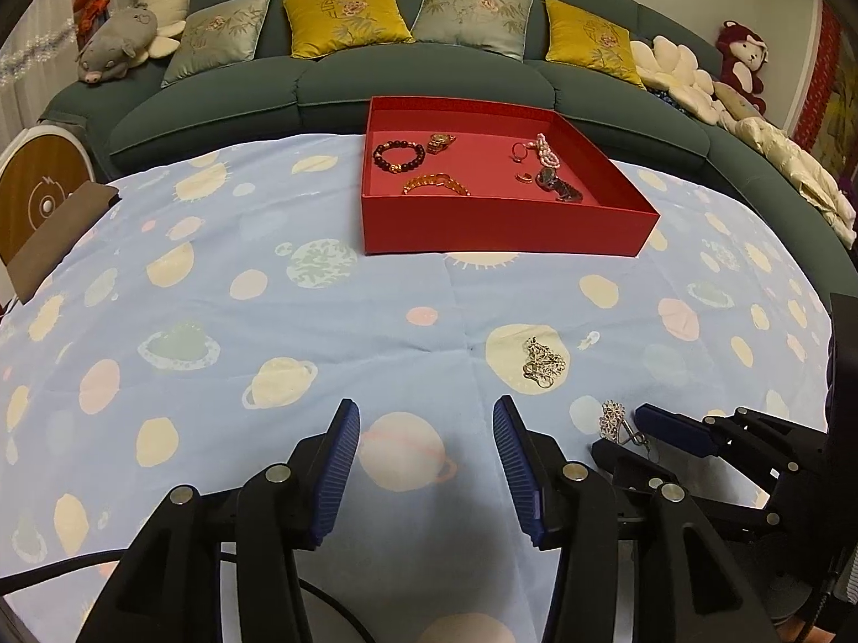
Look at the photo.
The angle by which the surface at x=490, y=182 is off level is 1°.
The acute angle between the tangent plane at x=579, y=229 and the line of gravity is 1°.
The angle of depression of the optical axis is 53°.
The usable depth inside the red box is 1.9 in.
